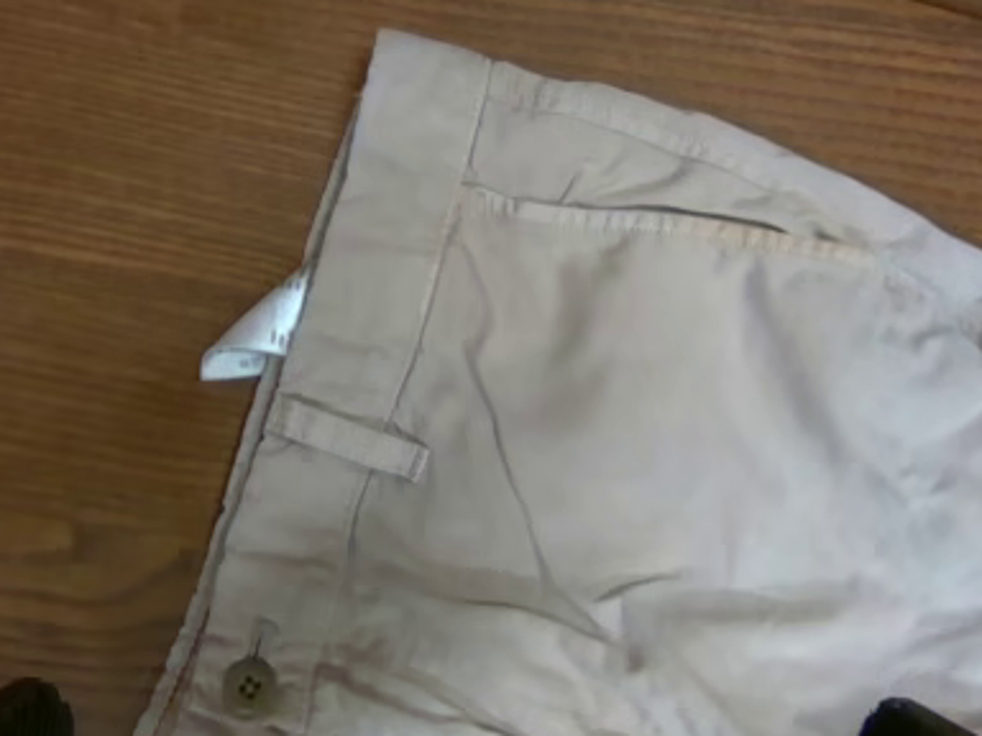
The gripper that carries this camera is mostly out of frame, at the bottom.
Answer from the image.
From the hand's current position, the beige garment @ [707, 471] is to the right.
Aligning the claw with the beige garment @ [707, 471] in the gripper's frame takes 87 mm right and 73 mm down.
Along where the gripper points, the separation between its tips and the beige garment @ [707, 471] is 195 mm.
